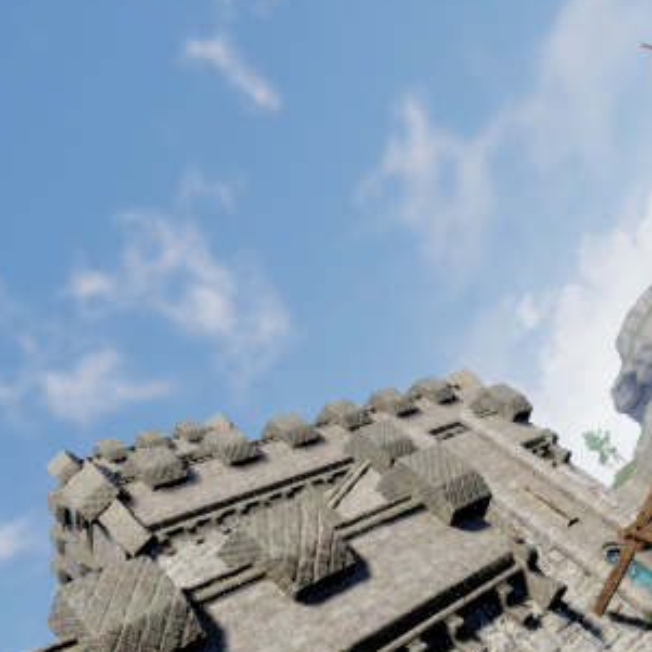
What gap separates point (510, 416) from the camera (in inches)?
1066

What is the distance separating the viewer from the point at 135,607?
10393 mm

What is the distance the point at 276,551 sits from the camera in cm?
1185

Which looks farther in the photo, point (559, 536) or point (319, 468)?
point (319, 468)

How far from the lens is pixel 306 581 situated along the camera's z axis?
11.6 metres

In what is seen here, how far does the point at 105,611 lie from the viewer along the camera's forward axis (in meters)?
10.3

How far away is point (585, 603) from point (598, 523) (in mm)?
4375

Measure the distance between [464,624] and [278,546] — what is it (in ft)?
11.9

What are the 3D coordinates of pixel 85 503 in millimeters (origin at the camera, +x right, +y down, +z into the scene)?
(-7839, 6179, 24545)

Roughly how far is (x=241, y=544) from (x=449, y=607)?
3.93 meters

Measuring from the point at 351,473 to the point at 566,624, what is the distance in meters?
11.9

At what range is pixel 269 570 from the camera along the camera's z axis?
39.1 ft

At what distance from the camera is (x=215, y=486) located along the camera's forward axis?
26.2 meters

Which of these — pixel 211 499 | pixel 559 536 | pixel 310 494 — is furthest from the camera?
pixel 211 499

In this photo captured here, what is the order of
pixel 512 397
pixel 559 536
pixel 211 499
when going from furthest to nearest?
pixel 512 397
pixel 211 499
pixel 559 536

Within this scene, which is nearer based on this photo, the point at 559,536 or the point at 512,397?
the point at 559,536

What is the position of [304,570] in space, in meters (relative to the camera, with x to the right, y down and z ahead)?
(-0.36, 4.26, 11.71)

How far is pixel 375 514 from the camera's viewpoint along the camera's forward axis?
14072 mm

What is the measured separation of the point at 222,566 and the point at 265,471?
5.17 meters

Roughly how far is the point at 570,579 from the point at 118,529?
48.4 ft

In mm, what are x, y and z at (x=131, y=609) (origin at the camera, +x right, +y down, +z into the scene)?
(-2802, 4222, 10344)

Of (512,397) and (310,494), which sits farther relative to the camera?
(512,397)

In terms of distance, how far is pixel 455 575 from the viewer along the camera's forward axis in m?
12.6
